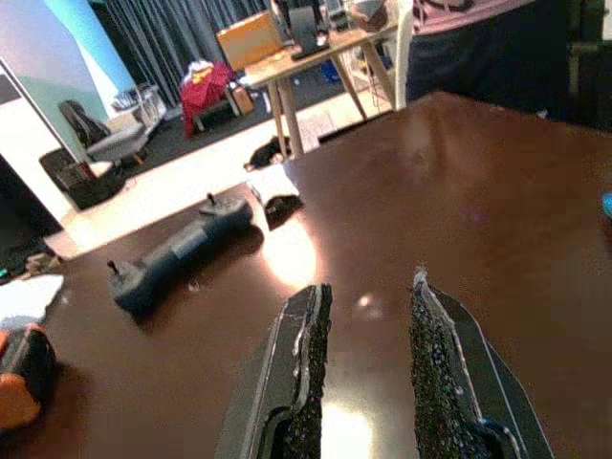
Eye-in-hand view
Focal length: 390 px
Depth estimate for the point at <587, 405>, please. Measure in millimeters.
214 mm.
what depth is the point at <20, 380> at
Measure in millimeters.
351 mm.
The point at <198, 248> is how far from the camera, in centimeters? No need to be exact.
49 cm.
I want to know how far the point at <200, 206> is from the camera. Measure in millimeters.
643 mm.
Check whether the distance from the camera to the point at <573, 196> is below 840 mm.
Yep.
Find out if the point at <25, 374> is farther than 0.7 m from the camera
Nope.
